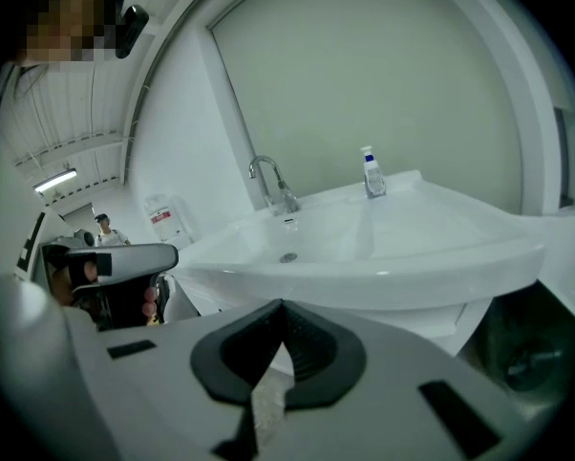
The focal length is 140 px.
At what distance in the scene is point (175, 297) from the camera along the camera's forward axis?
3.338ft

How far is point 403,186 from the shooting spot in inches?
16.39

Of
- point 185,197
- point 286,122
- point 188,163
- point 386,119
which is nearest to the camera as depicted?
point 386,119

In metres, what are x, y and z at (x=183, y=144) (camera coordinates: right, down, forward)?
(-0.804, -0.667, 0.884)

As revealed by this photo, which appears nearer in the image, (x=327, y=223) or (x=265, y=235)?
(x=327, y=223)

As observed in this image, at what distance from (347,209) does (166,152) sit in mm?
1626

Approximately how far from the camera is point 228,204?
0.886m

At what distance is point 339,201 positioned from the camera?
1.765 ft

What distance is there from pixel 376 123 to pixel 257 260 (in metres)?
0.820

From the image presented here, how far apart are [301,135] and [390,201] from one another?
1.848ft

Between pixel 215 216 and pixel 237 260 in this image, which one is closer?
pixel 237 260

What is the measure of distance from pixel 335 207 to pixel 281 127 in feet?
1.850

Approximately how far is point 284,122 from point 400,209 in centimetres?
72.6

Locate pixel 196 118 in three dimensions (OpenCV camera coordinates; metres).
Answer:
(-0.616, -0.762, 0.734)

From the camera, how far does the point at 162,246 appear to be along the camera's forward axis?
111mm

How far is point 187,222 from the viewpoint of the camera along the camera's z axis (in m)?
1.280

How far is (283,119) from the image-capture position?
676 millimetres

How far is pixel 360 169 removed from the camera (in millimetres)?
625

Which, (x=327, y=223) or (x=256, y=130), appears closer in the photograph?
(x=327, y=223)

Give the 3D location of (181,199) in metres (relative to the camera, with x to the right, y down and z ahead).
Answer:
(-1.016, -0.299, 1.182)

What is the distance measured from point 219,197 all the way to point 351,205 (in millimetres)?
821

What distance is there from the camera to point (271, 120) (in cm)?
70.5

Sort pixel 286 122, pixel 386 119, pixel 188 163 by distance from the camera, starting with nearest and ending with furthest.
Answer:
pixel 386 119 → pixel 286 122 → pixel 188 163
